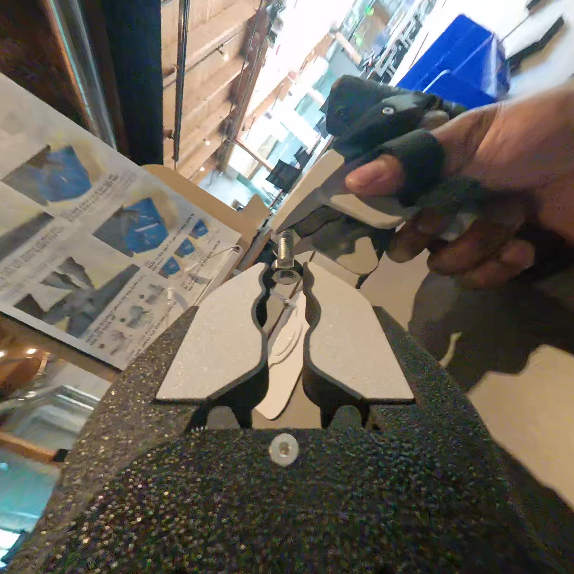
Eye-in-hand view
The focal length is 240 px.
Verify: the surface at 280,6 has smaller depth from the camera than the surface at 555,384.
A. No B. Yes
A
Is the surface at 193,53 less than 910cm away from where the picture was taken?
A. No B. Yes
B
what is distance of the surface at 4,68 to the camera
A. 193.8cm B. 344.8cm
A
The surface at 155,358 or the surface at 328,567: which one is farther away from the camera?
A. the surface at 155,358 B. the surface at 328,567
A
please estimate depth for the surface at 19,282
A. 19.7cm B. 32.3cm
B
